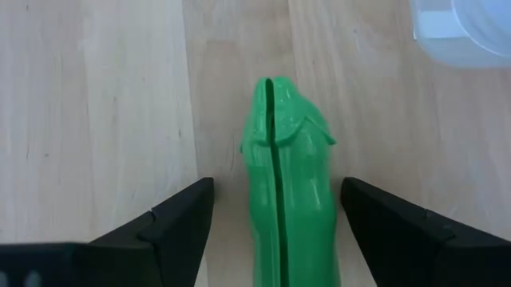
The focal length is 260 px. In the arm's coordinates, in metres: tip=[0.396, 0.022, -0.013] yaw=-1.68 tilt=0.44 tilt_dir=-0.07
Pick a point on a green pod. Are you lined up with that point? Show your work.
Green pod: pixel (285, 183)
Going straight down, the gripper lands at: (281, 190)
Offset right in the image ≈ -0.001 m
Offset up in the image ≈ 0.005 m
Image right, in the arm's axes = (cos(yaw), sin(yaw)) = (cos(-1.68), sin(-1.68)) = (-0.109, -0.994)
Image up, in the arm's axes = (-sin(yaw), cos(yaw)) = (0.994, -0.109)
Move = offset right * image right + offset up * image up = -0.001 * (-0.109, -0.994) + 0.005 * (0.994, -0.109) = (0.005, 0.000) m
Target = tip + move = (0.396, 0.022) + (0.005, 0.000) = (0.401, 0.022) m
Distance to move = sqrt(0.005^2 + 0.000^2) = 0.005 m
Lined up (within 0.02 m)? 0.005 < 0.02, so yes
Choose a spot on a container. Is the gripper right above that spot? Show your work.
Container: pixel (468, 29)
Going straight down, the gripper lands at: (281, 190)
Offset right in the image ≈ 0.075 m
Offset up in the image ≈ 0.065 m
Image right, in the arm's axes = (cos(yaw), sin(yaw)) = (cos(-1.68), sin(-1.68)) = (-0.109, -0.994)
Image up, in the arm's axes = (-sin(yaw), cos(yaw)) = (0.994, -0.109)
Move = offset right * image right + offset up * image up = 0.075 * (-0.109, -0.994) + 0.065 * (0.994, -0.109) = (0.056, -0.082) m
Target = tip + move = (0.396, 0.022) + (0.056, -0.082) = (0.452, -0.060) m
Distance to move = sqrt(0.056^2 + (-0.082)^2) = 0.099 m
Lined up (within 0.02 m)? 0.099 >= 0.02, so no
